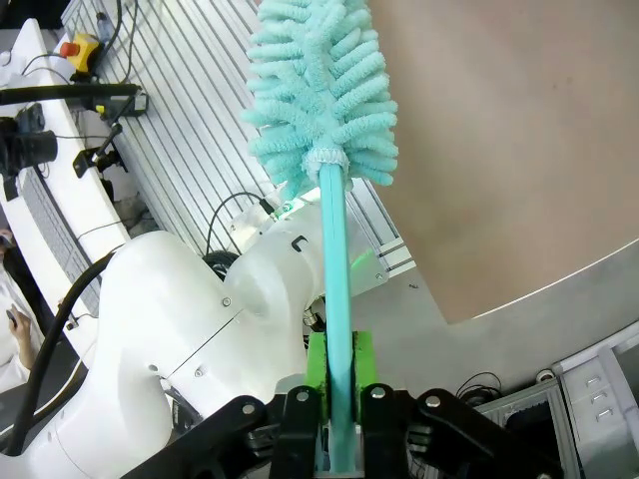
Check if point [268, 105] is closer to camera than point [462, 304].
yes
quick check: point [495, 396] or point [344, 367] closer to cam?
point [344, 367]
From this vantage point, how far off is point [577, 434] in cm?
about 114.7 centimetres
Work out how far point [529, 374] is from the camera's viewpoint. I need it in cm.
about 156.4 centimetres
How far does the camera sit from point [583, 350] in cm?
about 139.2 centimetres
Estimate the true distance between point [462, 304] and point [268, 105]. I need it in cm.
about 41.9 centimetres
